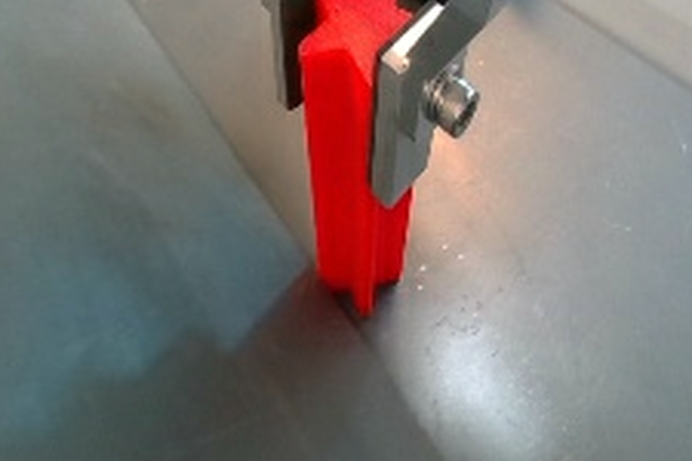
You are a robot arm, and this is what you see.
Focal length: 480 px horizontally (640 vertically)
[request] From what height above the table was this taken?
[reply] 18.5 centimetres.
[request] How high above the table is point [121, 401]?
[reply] 7.8 centimetres.
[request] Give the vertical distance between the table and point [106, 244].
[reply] 6.9 centimetres.
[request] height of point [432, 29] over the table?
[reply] 10.9 centimetres.
